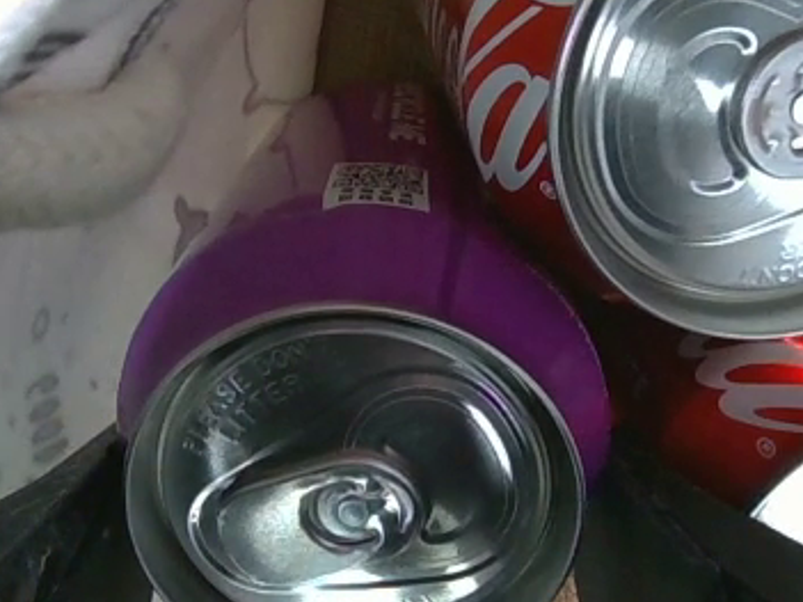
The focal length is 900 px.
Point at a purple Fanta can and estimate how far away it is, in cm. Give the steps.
Location: (367, 397)
Opposite edges: (137, 546), (545, 279)
Size in the image = sqrt((545 - 137)**2 + (546 - 279)**2) = 488 px
Real size ~ 5.6 cm
Depth = focal length * real size / size in the image = 900 * 5.6 / 488 = 10.3 cm
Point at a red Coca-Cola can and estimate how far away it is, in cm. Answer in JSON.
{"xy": [724, 12], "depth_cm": 8.4}
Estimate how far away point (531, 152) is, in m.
0.09
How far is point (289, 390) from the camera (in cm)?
9.6
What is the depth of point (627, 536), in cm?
10.8
